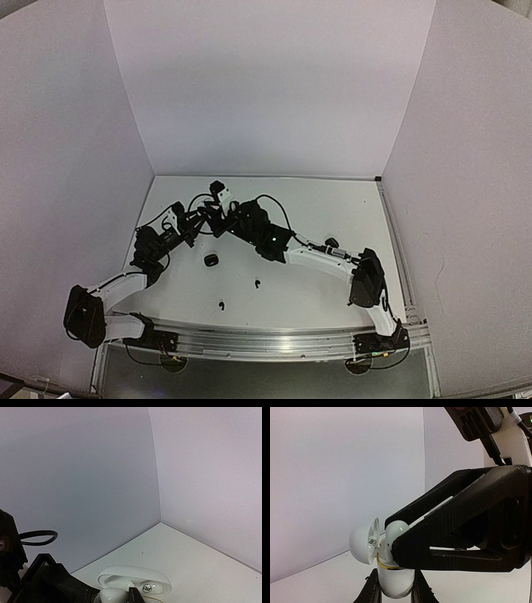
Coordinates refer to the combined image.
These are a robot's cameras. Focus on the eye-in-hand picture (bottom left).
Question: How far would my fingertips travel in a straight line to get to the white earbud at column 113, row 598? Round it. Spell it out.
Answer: One centimetre

